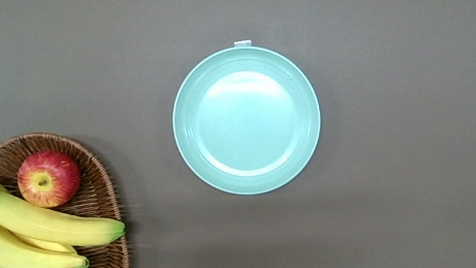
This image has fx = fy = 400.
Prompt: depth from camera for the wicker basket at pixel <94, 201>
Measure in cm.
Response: Around 56.1 cm.

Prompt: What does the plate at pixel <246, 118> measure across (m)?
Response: Maybe 0.196 m.

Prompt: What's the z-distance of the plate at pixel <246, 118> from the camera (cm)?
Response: The depth is 54.9 cm.

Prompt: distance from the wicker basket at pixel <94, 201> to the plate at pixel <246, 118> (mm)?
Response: It comes to 242 mm.

